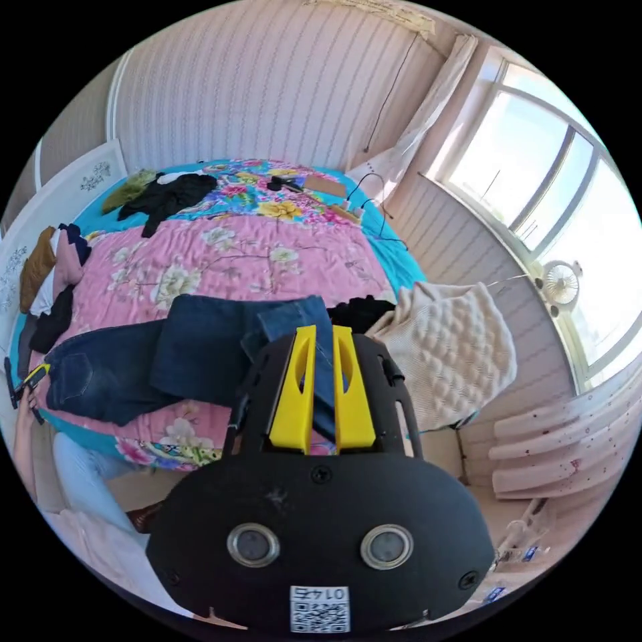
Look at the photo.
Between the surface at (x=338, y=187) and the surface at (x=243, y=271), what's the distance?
105.2 cm
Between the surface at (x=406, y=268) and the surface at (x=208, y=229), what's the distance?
84.2 cm
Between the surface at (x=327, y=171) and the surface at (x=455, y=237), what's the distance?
113.3 cm
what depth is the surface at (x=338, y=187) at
109.6 cm
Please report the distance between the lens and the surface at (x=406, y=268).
76.5 cm
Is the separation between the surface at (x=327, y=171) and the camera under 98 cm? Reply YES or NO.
NO
